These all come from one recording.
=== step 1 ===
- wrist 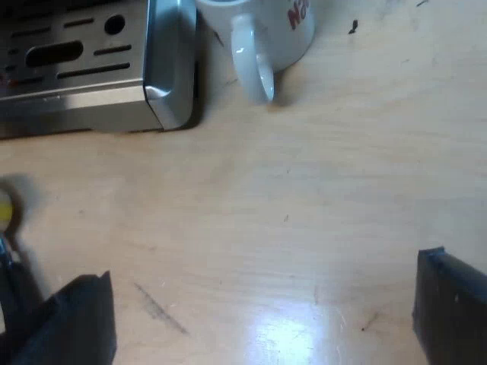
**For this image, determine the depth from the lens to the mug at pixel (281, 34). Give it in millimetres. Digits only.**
343

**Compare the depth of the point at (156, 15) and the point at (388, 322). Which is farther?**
point at (156, 15)

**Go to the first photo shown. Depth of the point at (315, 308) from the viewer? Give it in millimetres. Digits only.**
330

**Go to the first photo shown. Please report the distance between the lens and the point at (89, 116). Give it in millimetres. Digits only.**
380

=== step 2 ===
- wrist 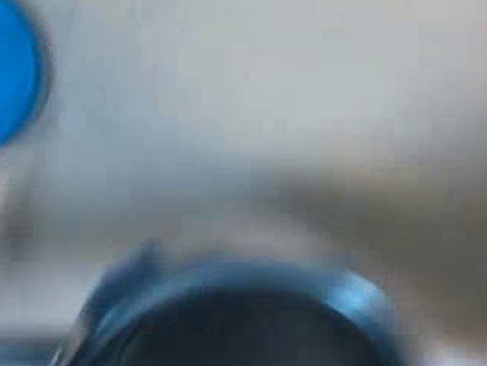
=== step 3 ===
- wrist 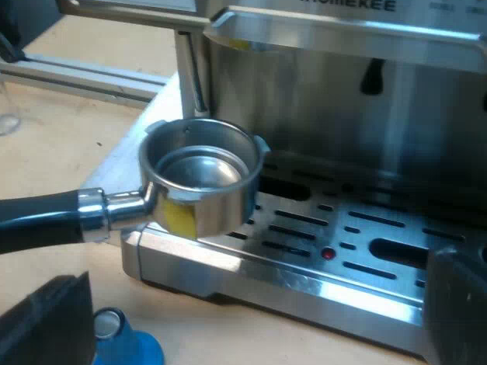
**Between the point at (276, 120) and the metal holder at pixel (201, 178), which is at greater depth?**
point at (276, 120)

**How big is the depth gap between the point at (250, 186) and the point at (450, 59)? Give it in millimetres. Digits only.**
38

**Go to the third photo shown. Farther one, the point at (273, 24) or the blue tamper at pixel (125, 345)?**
blue tamper at pixel (125, 345)

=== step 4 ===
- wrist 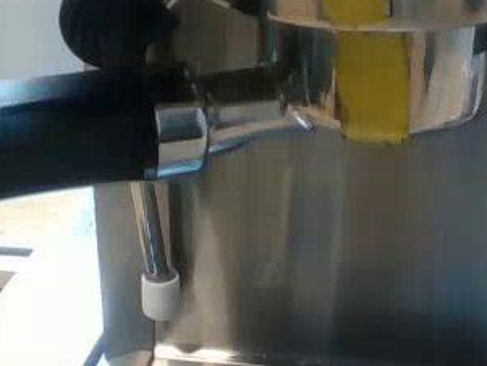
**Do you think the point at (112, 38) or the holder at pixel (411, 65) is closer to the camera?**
holder at pixel (411, 65)

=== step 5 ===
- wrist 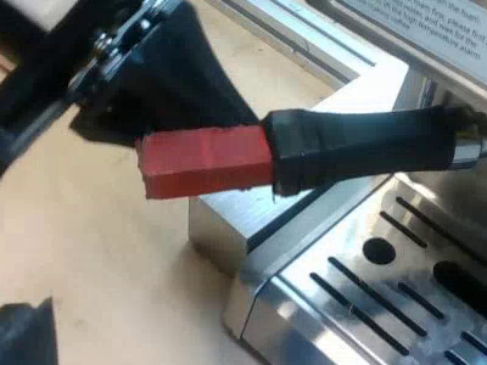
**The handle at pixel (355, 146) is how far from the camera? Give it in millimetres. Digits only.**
310

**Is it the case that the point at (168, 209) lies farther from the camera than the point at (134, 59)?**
yes

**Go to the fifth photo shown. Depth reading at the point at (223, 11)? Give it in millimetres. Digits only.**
641

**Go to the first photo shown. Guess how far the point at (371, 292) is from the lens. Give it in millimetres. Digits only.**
323

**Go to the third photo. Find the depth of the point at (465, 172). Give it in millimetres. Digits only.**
362

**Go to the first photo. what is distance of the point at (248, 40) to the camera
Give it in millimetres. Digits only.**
306

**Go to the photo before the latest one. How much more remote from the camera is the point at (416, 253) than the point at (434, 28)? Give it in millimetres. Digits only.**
126

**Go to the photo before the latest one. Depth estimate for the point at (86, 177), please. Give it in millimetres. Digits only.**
231

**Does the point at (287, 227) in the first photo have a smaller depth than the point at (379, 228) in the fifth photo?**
yes

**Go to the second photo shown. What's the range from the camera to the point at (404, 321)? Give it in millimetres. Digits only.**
247

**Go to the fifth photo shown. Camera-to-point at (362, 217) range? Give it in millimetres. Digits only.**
432

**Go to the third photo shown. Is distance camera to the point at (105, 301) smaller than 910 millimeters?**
yes

